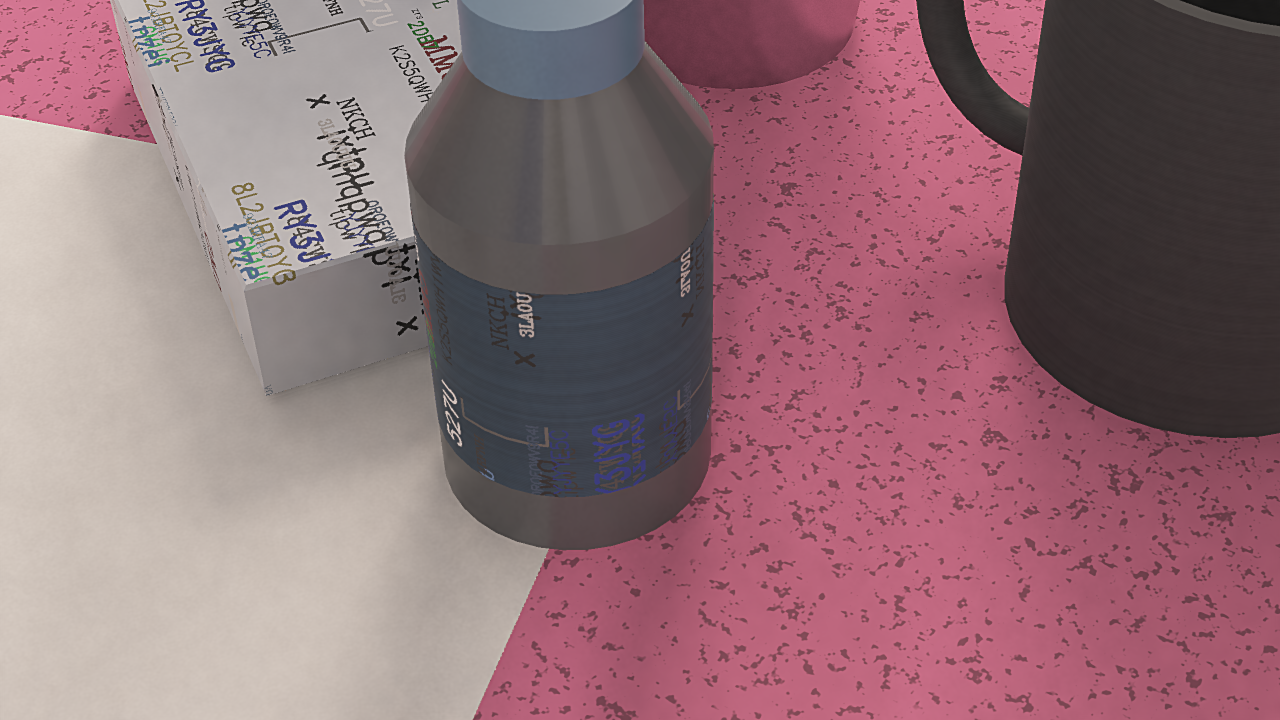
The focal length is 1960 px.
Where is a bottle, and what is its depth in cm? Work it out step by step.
Position in the image: (566, 272)
Edges: (419, 275), (712, 275)
Apparent size = 712 − 419 = 293 px
Real size ≈ 5.1 cm
Distance = focal length × real size / apparent size = 1960 × 5.1 / 293 = 34.1 cm
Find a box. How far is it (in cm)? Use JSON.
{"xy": [297, 163], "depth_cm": 40.7}
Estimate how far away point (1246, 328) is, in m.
0.367
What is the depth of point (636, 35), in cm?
31.3
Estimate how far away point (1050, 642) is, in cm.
35.2
